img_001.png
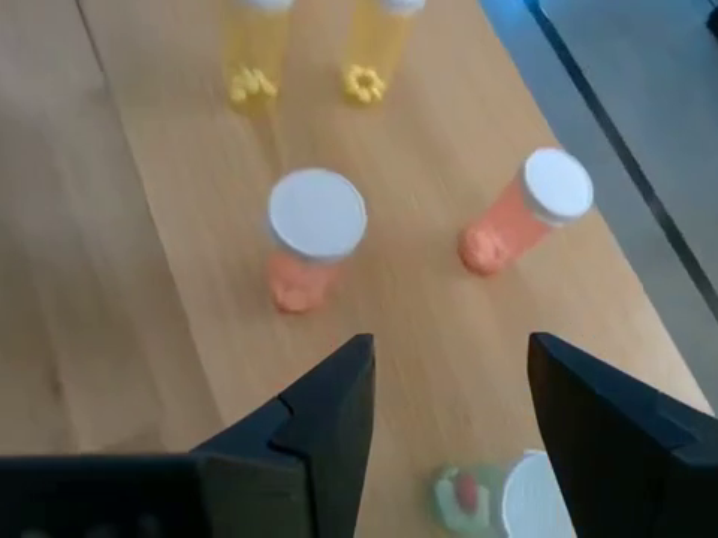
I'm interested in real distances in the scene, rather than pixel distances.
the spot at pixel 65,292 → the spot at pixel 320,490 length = 0.30 metres
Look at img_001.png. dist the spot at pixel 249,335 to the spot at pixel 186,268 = 0.03 metres
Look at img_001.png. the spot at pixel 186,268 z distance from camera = 0.18 metres
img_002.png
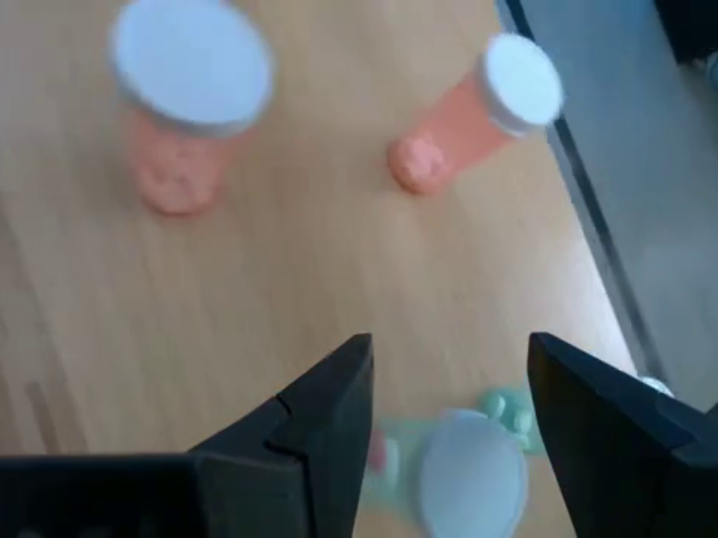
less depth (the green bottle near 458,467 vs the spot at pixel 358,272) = The green bottle near 458,467
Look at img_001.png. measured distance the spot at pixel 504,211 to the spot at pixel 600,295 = 0.09 metres
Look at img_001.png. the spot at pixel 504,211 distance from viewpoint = 0.17 metres
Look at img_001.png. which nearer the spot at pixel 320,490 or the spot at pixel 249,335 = The spot at pixel 320,490
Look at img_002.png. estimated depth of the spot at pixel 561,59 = 1.75 metres
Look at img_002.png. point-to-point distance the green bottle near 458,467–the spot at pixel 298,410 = 0.04 metres
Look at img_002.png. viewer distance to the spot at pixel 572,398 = 0.08 metres
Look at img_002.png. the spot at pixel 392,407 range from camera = 0.16 metres
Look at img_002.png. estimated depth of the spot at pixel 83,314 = 0.13 metres
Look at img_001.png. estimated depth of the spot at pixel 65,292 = 0.31 metres
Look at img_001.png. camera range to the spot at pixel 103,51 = 0.21 metres
